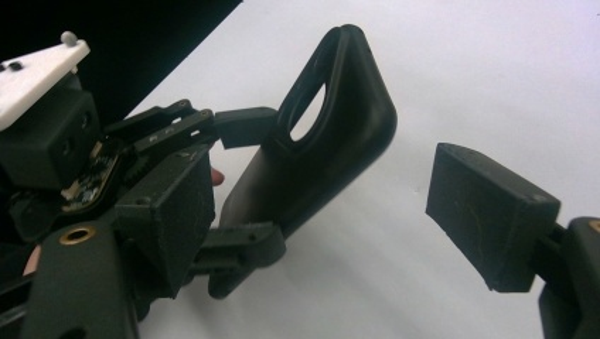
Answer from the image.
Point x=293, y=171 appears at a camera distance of 13 centimetres.
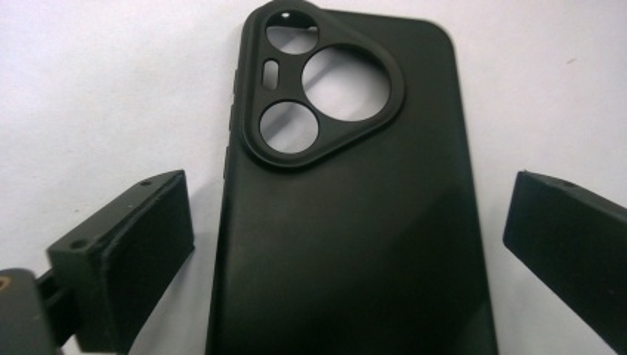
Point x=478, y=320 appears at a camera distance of 9 centimetres.
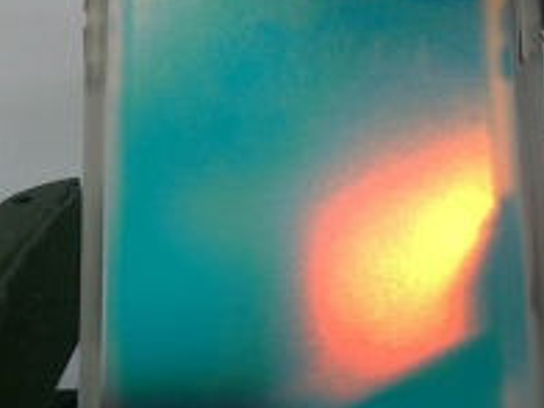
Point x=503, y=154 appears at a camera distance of 9 centimetres.
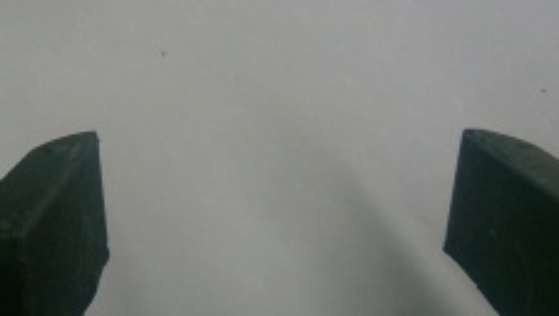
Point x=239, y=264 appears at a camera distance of 14 centimetres.
